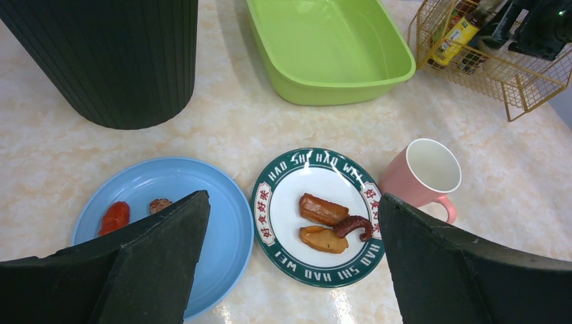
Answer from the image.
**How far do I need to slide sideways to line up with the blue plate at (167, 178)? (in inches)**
left: 6.4

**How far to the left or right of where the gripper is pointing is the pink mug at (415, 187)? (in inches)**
right: 6.4

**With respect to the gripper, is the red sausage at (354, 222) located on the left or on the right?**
right

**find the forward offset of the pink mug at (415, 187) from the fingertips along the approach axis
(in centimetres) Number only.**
13.7

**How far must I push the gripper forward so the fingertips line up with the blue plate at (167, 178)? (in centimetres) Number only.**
15.0

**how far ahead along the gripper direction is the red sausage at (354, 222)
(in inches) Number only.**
4.2

